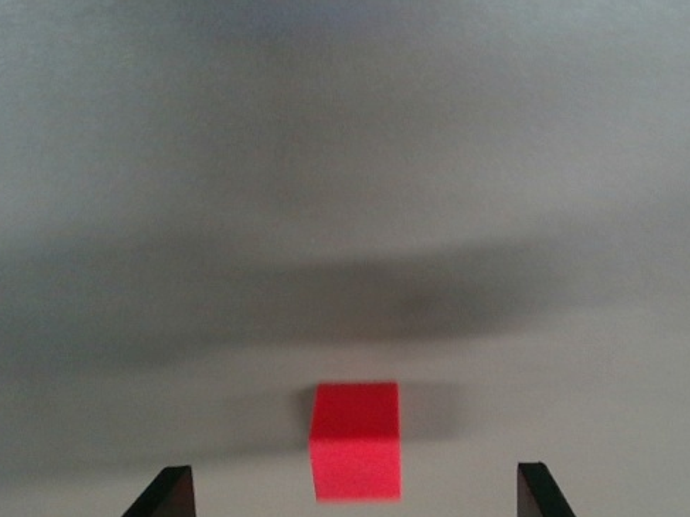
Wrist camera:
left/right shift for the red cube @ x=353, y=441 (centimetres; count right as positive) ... -0.4
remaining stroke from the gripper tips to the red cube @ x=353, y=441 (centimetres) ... 4.7
